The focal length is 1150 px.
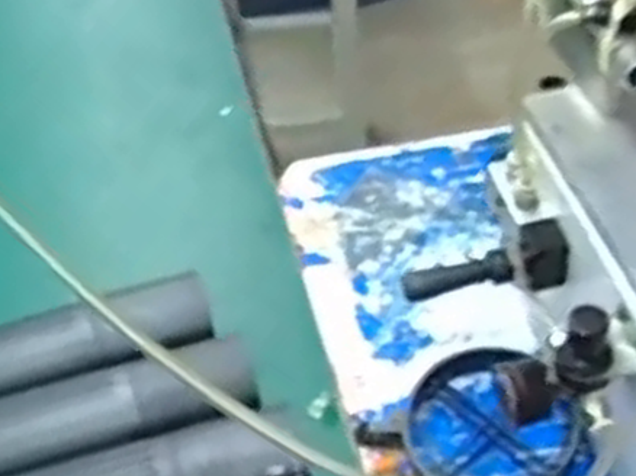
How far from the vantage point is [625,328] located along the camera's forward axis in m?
0.540

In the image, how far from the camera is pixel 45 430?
625 millimetres

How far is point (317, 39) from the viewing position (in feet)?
6.084

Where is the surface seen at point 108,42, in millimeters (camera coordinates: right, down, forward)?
(-174, -162, 980)

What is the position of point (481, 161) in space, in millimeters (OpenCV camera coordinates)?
(118, -55, 830)

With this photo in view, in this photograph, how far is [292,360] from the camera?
83.1 centimetres

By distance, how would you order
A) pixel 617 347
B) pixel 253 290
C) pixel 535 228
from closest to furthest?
pixel 617 347, pixel 535 228, pixel 253 290

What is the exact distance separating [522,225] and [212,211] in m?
0.306

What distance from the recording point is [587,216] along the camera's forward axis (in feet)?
1.914

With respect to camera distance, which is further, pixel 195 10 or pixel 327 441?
pixel 195 10

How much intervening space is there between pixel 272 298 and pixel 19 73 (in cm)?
37.4

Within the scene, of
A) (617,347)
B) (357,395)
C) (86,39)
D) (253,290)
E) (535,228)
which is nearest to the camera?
(617,347)

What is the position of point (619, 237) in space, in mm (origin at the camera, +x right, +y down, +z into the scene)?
(149, 0, 564)

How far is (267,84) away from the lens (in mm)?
1871

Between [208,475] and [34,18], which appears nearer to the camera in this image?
[208,475]

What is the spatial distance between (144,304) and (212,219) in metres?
0.187

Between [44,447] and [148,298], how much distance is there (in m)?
0.114

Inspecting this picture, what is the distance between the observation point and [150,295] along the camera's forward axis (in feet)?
2.274

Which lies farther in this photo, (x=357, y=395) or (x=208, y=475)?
(x=357, y=395)

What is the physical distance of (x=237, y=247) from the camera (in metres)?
0.849

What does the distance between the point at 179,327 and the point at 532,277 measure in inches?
8.35

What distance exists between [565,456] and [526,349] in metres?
0.089

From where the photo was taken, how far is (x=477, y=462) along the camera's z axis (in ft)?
2.154
